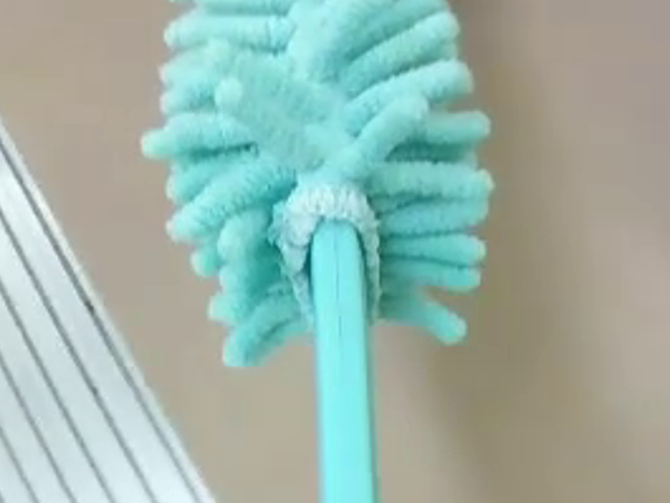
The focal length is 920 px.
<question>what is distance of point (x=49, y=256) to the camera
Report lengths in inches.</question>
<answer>About 26.7 in</answer>
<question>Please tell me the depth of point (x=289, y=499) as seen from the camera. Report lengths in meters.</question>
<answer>About 0.440 m</answer>
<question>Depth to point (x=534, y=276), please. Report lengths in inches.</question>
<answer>About 16.5 in</answer>
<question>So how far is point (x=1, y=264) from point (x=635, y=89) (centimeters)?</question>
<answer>About 49.9 cm</answer>
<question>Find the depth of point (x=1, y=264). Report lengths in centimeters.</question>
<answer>About 69.4 cm</answer>
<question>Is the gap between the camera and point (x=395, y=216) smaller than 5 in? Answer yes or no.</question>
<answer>No</answer>
